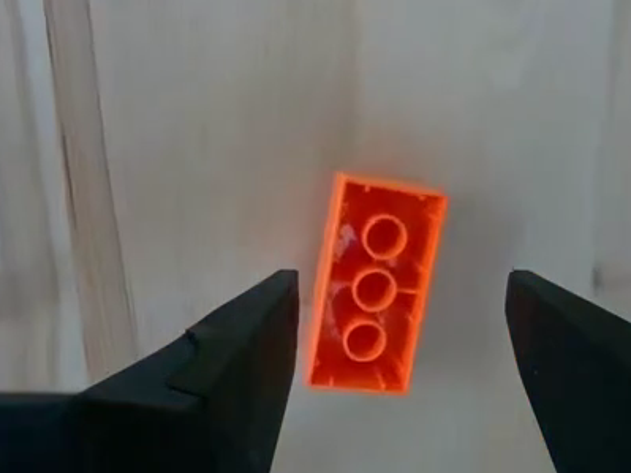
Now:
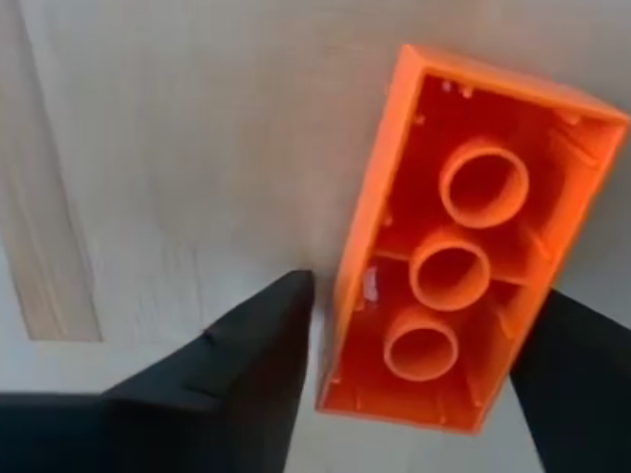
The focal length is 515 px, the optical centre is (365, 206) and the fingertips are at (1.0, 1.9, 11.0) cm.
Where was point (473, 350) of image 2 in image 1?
[392, 339]
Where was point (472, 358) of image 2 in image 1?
[392, 344]
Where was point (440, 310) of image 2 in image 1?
[371, 312]
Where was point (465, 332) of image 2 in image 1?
[388, 326]
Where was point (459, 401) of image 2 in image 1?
[390, 373]
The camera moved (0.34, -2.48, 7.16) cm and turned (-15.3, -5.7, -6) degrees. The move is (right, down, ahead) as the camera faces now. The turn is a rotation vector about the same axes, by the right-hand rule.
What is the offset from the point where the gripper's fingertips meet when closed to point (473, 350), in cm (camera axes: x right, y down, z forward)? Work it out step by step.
Same point in image 1: (392, 339)
Lens distortion: small
Without the rotation = (392, 339) rotated by (15.3, 5.7, 6) degrees = (436, 204)
Shift in y = 204 - 350 = -146 px
Pixels from centre = 204 - 206 = -2 px
Depth = (focal length * move down - pixels from centre * move ahead) / shift = (515 * (-2.48) - (-2) * 7.16) / (-146) = (-1277.2 - (-14.32)) / (-146) = -1262.88 / (-146) = 8.6 cm
Right of the camera = (x - centre x) * depth / focal length = (473 - 365) * 8.6 / 515 = 1.8 cm
Down from the camera = (y - centre y) * depth / focal length = (350 - 206) * 8.6 / 515 = 2.4 cm
From the fingertips = (right, down, depth) - fingertips = (1.8, 2.4, 8.6) - (1.0, 1.9, 11.0) = (0.8, 0.5, -2.4) cm
Is that point where the fingertips would close? yes
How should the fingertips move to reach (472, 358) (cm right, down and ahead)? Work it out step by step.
Same point in image 1: (392, 344)
Lens distortion: small
Without the rotation = (392, 344) rotated by (15.3, 5.7, 6) degrees = (435, 209)
Shift in y = 209 - 358 = -149 px
Pixels from centre = 209 - 206 = 3 px
Depth = (focal length * move down - pixels from centre * move ahead) / shift = (515 * (-2.48) - 3 * 7.16) / (-149) = (-1277.2 - 21.48) / (-149) = -1298.68 / (-149) = 8.7 cm
Right of the camera = (x - centre x) * depth / focal length = (472 - 365) * 8.7 / 515 = 1.8 cm
Down from the camera = (y - centre y) * depth / focal length = (358 - 206) * 8.7 / 515 = 2.6 cm
From the fingertips = (right, down, depth) - fingertips = (1.8, 2.6, 8.7) - (1.0, 1.9, 11.0) = (0.8, 0.7, -2.3) cm
Is that point where the fingertips would close? yes
